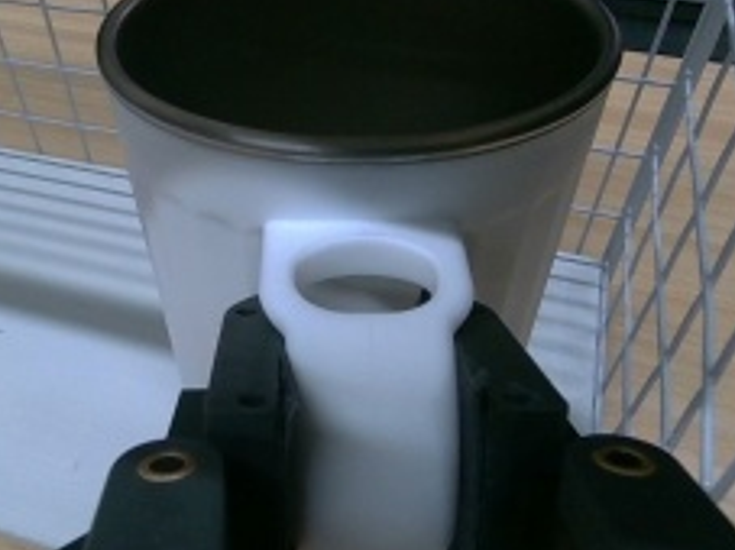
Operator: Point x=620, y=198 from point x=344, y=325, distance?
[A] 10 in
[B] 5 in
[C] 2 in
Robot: [A]
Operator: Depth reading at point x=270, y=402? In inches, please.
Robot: 3 in.
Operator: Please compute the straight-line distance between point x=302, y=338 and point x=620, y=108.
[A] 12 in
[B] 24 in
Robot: [A]
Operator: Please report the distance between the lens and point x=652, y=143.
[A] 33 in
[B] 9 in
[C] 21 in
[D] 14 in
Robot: [B]
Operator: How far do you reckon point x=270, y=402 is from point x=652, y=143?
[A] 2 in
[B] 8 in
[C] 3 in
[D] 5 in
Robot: [B]
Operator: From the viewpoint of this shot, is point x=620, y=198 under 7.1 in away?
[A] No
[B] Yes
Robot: [A]
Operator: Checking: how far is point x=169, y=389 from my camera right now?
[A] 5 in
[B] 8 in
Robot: [B]
